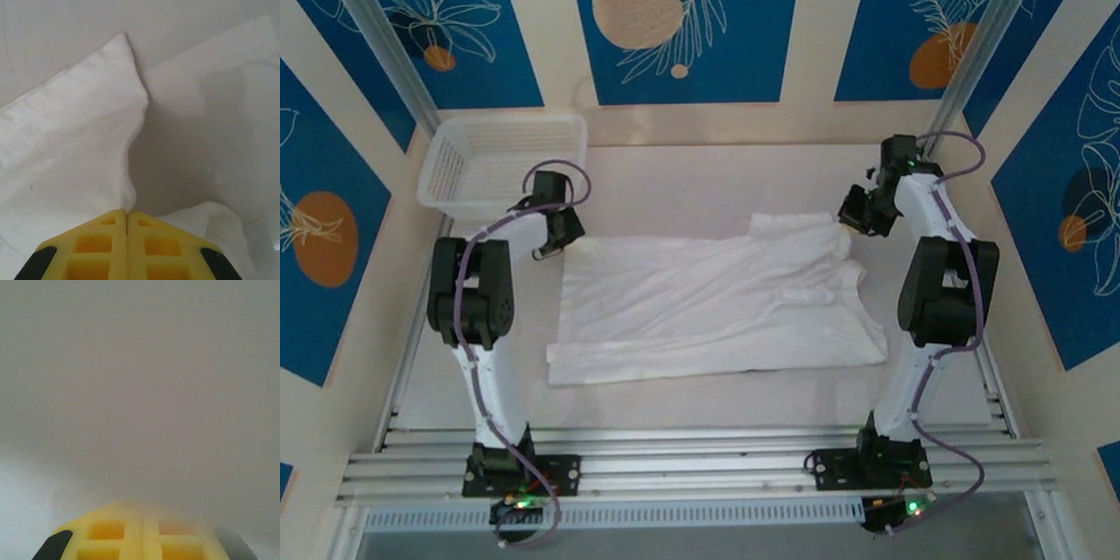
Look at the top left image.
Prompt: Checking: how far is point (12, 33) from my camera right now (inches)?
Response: The depth is 7.6 in.

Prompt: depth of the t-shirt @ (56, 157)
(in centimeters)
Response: Roughly 19.9 cm from the viewpoint.

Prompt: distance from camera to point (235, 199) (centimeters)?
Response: Approximately 16.5 cm.

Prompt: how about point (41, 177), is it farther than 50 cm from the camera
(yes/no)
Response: No.

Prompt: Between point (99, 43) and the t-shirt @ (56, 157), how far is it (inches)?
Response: It's about 4.1 in.

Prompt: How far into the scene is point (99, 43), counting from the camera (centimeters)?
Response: I'd say 17.1 cm.

